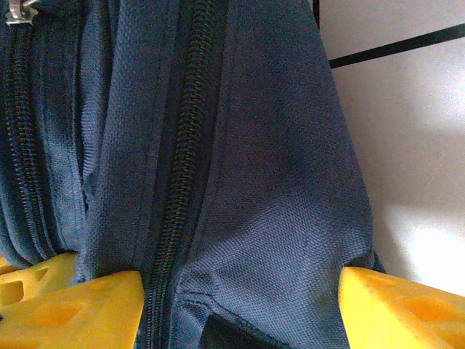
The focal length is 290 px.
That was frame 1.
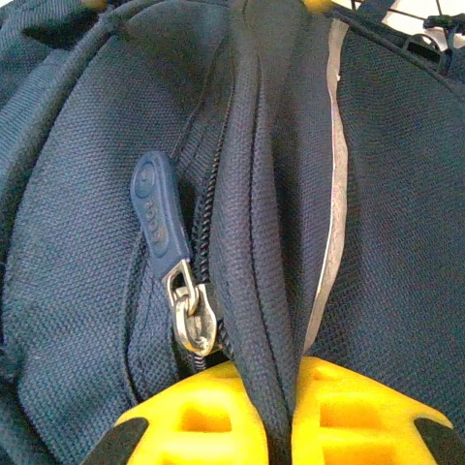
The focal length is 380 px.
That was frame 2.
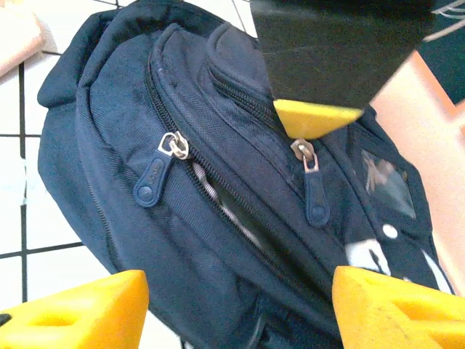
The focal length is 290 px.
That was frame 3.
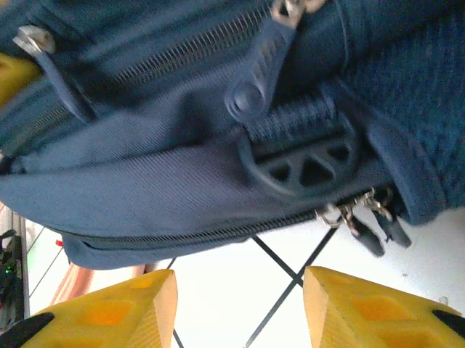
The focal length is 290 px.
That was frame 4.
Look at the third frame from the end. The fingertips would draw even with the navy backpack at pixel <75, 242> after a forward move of 1.9 centimeters.
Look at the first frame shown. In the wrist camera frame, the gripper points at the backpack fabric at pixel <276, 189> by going up.
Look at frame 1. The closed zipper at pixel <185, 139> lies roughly 4.9 centimeters from the fingertips.
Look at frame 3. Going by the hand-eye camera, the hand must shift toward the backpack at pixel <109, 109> up.
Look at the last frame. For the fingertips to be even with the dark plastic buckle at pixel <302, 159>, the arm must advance 0.9 centimeters.
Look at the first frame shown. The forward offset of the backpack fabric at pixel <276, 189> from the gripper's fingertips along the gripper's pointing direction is 1.5 centimeters.
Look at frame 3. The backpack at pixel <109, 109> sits 15.7 centimeters from the camera.
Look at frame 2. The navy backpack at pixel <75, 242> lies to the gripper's left.
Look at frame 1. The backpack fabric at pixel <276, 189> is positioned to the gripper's right.
